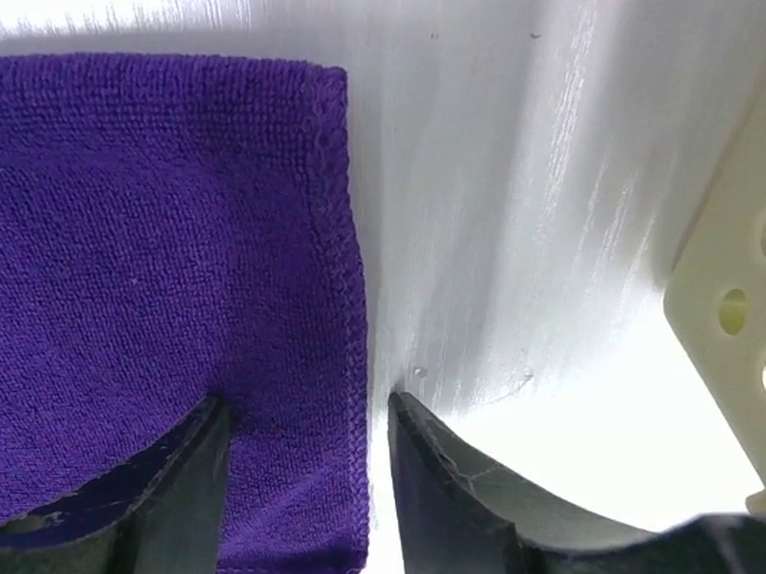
From the jaws, how far left or right is the heaped purple towel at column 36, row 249? Roughly is fine.
left 0.05 metres
gripper pushed 0.02 metres where it points... still short of the heaped purple towel? Yes or no?
no
